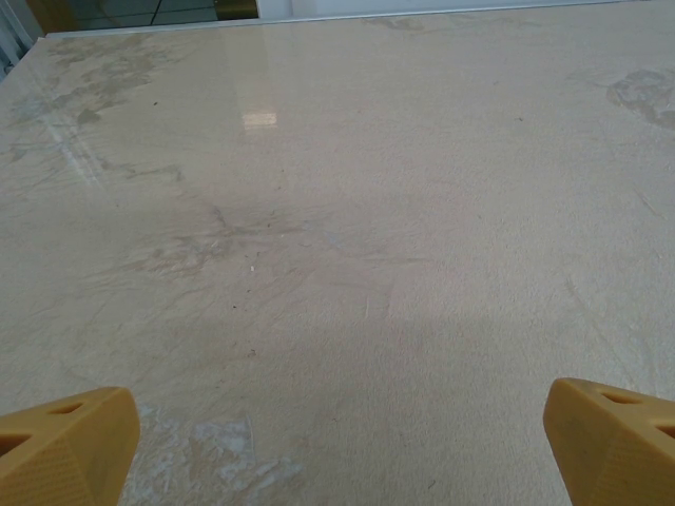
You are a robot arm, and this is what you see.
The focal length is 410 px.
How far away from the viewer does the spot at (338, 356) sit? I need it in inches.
about 6.6 in
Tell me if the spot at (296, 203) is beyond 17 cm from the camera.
yes
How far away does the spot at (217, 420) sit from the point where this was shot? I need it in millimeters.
about 155 mm
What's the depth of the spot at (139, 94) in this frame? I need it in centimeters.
about 30.4 cm
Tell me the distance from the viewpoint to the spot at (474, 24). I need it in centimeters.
about 34.8 cm
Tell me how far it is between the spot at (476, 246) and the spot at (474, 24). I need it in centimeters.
about 24.6 cm
